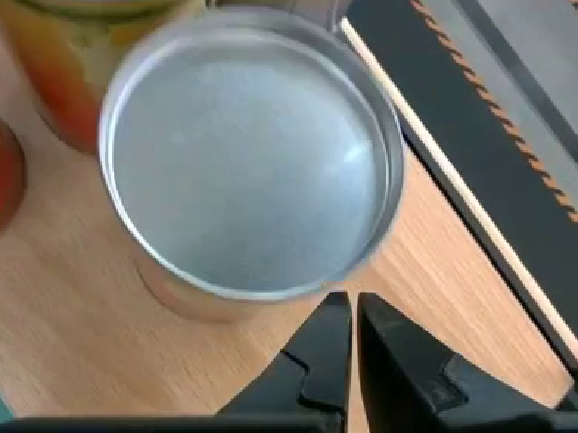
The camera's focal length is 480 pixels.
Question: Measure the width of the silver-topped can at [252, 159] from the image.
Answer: About 2.6in

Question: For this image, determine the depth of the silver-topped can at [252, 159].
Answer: About 4.0in

